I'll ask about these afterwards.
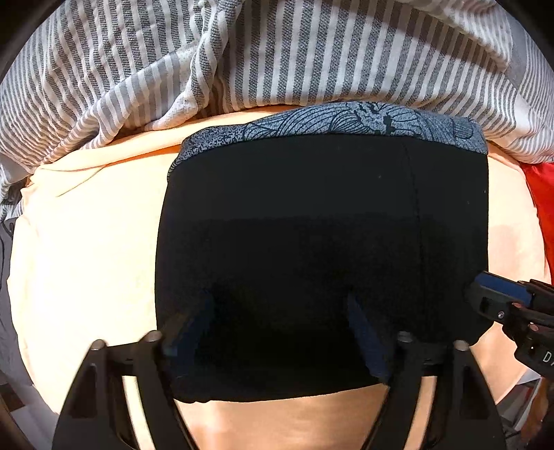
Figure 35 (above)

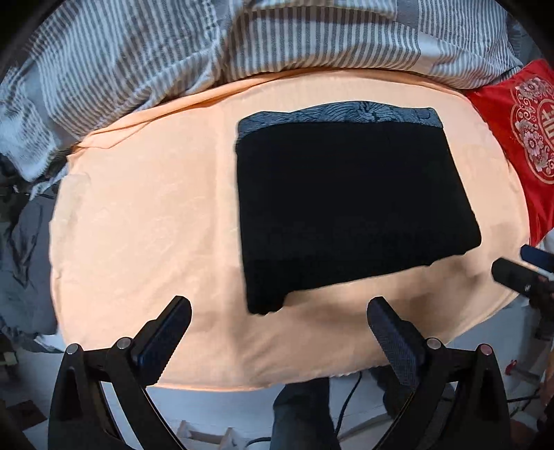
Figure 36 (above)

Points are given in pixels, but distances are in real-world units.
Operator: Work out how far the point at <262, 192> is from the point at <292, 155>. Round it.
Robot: 5 centimetres
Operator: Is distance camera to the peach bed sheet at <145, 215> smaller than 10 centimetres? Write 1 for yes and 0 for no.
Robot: 0
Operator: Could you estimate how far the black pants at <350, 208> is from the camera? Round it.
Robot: 17 centimetres
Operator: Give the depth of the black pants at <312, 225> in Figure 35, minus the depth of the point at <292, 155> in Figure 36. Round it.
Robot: -6 centimetres
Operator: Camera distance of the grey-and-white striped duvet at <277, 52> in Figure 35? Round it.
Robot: 15 centimetres
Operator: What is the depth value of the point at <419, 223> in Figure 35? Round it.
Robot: 13 centimetres
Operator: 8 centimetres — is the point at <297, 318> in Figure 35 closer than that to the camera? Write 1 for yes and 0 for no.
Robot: 0
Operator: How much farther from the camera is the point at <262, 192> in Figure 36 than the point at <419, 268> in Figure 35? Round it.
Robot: 7 centimetres
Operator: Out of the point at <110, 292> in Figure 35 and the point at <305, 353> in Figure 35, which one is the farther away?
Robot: the point at <110, 292> in Figure 35
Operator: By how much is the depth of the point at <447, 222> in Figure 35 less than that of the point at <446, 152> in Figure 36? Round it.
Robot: 6 centimetres
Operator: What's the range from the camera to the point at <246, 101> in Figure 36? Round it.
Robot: 32 centimetres
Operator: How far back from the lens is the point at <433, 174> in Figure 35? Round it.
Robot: 14 centimetres
